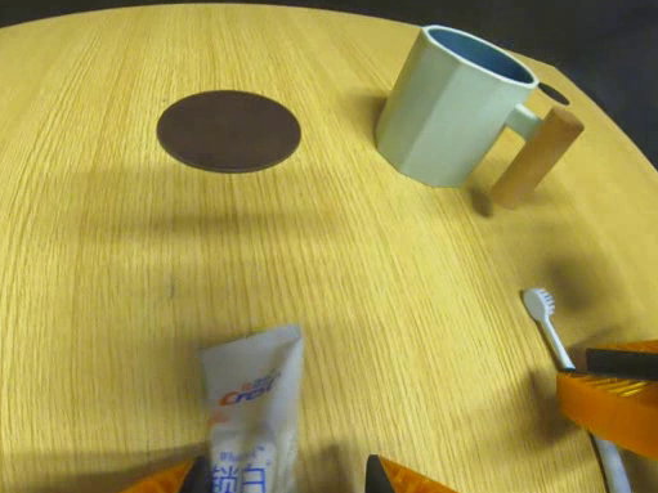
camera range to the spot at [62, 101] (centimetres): 23
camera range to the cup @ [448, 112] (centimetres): 21
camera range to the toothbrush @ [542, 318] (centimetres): 21
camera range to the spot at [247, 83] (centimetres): 28
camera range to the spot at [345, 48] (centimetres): 37
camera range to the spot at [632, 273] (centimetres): 28
